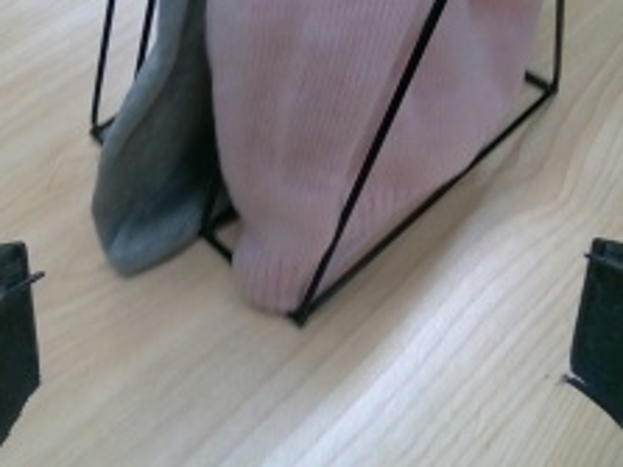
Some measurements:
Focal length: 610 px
Depth reading at the point at (403, 434)? Roughly is fine.
=> 232 mm
how far away is the point at (54, 311) from the point at (403, 434)
Roughly is fine.
=> 156 mm
Work out how far the point at (470, 267) is from the camera's viewpoint. Roughly is fine.
=> 274 mm
How far are the point at (417, 295) and the point at (328, 320) from each other? Roughly is fine.
=> 40 mm
In this picture, how far from the camera is the point at (456, 40)? Roughly is fine.
=> 225 mm
